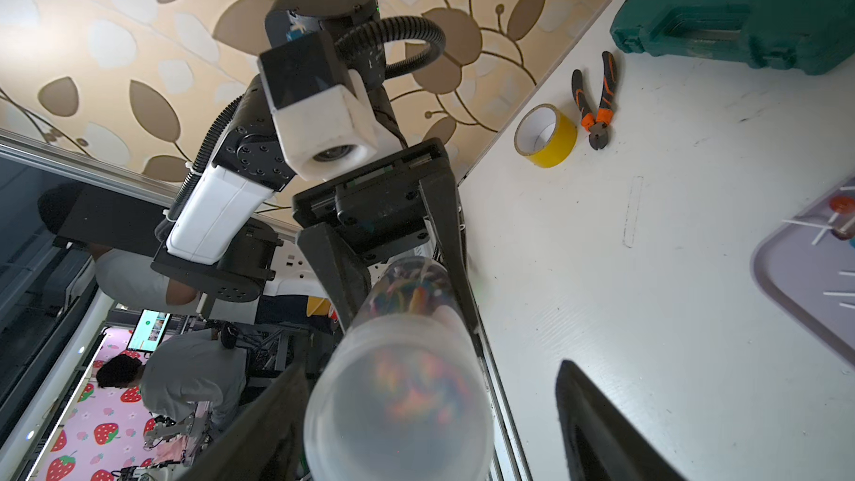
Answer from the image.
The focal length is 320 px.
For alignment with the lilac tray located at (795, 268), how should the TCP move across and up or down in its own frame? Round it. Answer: 0.32 m to the right, then 0.08 m down
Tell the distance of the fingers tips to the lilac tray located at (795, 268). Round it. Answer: 0.37 m
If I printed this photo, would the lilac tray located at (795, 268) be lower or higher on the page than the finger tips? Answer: higher
